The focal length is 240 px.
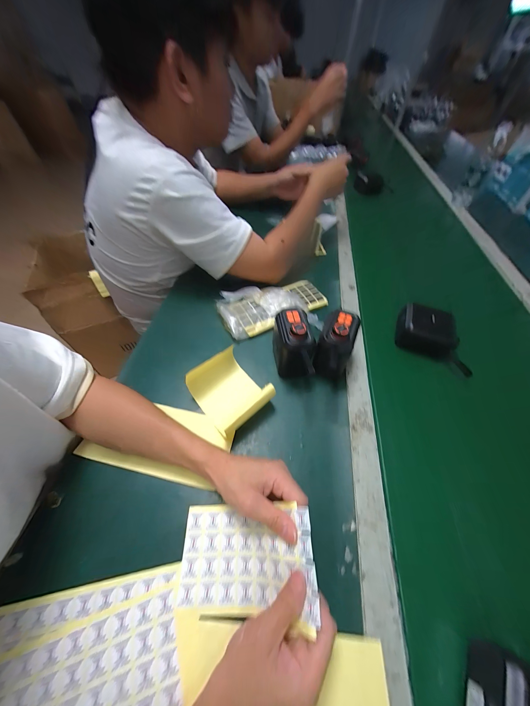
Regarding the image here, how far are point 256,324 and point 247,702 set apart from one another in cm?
43.6

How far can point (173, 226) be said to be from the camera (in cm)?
43.0

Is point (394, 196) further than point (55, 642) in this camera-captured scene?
Yes

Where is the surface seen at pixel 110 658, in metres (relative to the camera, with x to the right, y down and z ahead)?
(-0.147, 0.290, 0.225)

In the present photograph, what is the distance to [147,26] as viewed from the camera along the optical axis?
32.9cm

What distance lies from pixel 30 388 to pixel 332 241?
2.389ft

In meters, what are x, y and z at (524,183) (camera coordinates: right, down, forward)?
(0.894, -0.584, 0.815)

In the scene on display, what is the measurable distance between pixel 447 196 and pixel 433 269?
1.458 ft

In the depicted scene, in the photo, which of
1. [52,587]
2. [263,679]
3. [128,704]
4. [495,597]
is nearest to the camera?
[263,679]

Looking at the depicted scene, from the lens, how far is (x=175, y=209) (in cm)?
41.3

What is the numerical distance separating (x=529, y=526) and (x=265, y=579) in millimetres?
473

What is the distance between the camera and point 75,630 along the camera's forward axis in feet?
0.769

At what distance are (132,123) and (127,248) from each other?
0.210 m

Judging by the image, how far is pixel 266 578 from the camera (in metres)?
0.246

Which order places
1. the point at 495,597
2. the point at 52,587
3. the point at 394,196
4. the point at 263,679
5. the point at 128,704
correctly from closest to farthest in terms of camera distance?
1. the point at 263,679
2. the point at 128,704
3. the point at 52,587
4. the point at 495,597
5. the point at 394,196

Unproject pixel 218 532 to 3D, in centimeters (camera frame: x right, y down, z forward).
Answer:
(-5.6, 21.6, 28.4)

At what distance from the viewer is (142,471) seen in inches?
12.61

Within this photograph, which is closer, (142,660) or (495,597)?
(142,660)

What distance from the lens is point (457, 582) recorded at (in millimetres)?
385

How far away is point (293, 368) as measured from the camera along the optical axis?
0.415 metres

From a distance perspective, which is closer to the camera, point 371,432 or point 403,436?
point 371,432

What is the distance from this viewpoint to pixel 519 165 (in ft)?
2.718

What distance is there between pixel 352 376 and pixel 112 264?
1.837 ft
